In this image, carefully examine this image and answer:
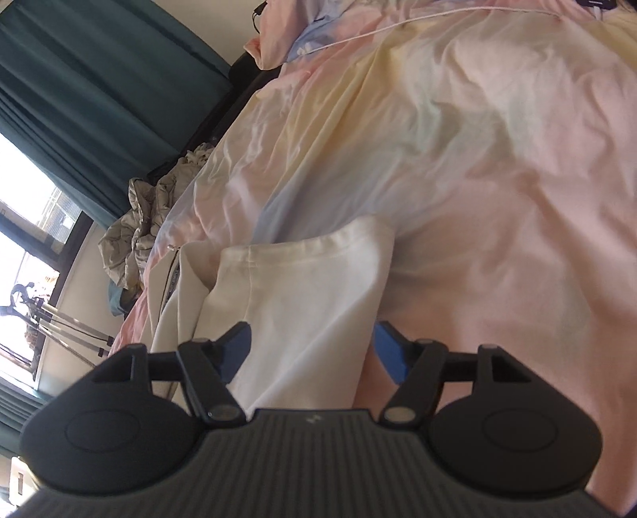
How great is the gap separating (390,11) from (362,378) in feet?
2.300

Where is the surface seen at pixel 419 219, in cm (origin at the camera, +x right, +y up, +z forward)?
(8.8, 3.1, 23.1)

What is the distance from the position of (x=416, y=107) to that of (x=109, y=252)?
136.7 cm

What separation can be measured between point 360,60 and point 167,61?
61.41 inches

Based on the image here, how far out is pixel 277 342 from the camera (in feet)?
0.839

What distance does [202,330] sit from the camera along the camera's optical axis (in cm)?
32.7

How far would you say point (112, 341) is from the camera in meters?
1.136

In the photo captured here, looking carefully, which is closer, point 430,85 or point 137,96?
point 430,85

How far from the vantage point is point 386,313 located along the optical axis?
0.211 metres

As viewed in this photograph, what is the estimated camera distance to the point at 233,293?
0.309m

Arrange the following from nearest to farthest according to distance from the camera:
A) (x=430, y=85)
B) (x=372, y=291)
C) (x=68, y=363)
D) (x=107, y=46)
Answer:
1. (x=372, y=291)
2. (x=430, y=85)
3. (x=107, y=46)
4. (x=68, y=363)

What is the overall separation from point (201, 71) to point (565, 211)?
196.5 cm

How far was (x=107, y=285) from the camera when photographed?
1.412m

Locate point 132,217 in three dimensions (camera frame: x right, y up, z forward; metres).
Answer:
(-0.829, 0.182, 1.183)

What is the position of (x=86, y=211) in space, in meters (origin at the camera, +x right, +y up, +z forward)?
(-1.196, 0.241, 1.233)

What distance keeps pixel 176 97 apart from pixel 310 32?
1.164 meters

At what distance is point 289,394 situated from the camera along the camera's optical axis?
0.583 feet

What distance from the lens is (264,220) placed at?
0.358 metres

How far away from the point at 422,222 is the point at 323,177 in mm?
157

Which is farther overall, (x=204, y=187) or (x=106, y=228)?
(x=106, y=228)

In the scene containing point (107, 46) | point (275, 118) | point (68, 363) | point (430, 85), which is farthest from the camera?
point (68, 363)

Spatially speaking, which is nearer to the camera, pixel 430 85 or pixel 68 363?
pixel 430 85

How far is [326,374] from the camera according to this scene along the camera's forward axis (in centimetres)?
18.0
